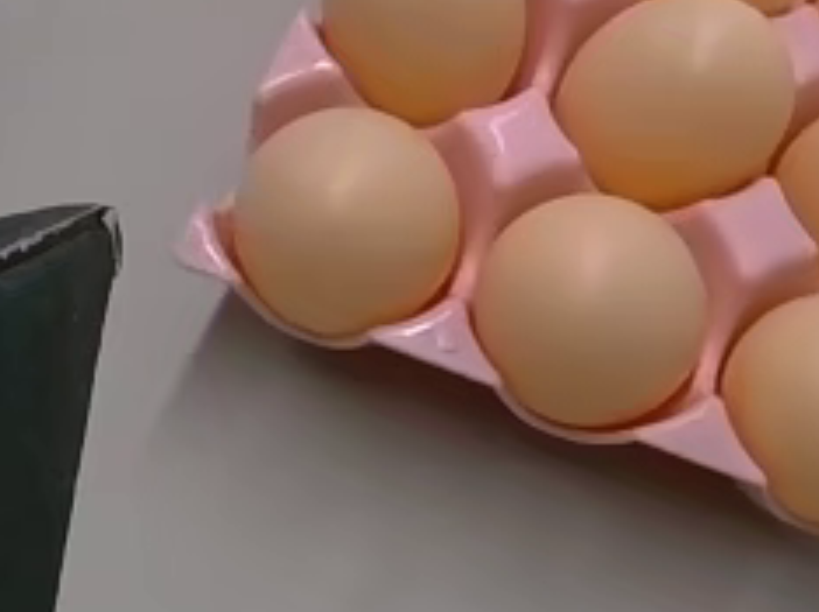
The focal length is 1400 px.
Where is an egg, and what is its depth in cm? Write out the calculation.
Location: (593, 292)
Edge pixels: (539, 207), (642, 413)
Apparent size = √((642 - 539)² + (413 - 207)²) = 230 px
Real size ≈ 3.7 cm
Depth = focal length × real size / apparent size = 1400 × 3.7 / 230 = 22.5 cm
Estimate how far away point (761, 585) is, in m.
0.234
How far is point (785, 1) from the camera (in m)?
0.277
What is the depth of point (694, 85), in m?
0.245
